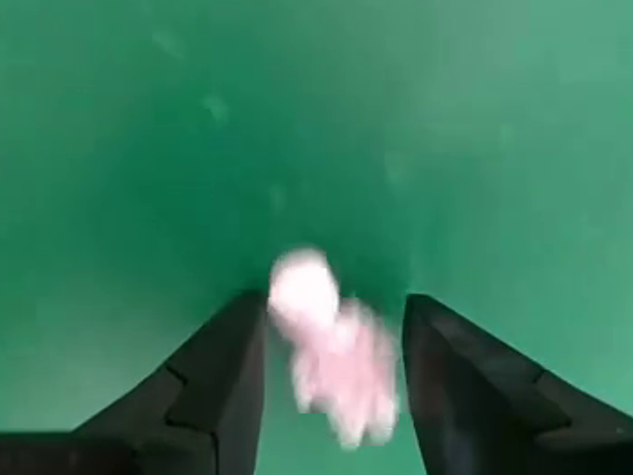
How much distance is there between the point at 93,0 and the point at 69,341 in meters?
0.058

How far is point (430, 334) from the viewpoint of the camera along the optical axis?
88 mm

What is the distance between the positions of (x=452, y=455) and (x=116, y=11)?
0.270 ft

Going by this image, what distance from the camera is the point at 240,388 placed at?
7.9cm

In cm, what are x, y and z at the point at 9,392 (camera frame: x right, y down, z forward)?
(-5.5, 2.8, 10.2)

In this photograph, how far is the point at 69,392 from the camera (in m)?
0.104

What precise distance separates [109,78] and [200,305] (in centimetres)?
4.2

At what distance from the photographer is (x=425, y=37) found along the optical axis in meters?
0.102

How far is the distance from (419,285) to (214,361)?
1.94 inches

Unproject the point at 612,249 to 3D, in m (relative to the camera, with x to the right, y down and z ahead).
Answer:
(0.057, 0.002, 0.118)

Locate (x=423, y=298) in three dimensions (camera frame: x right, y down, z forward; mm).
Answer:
(18, 10, 102)

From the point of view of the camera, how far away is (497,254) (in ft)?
0.372

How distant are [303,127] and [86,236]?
0.137ft

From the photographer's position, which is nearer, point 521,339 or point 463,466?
point 463,466

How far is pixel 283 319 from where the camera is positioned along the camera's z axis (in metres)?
0.107

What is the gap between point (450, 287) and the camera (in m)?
0.113

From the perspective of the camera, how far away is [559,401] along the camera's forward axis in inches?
2.65

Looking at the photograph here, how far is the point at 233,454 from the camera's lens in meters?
0.079

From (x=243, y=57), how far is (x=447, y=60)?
3.6 cm

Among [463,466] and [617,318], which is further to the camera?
[617,318]
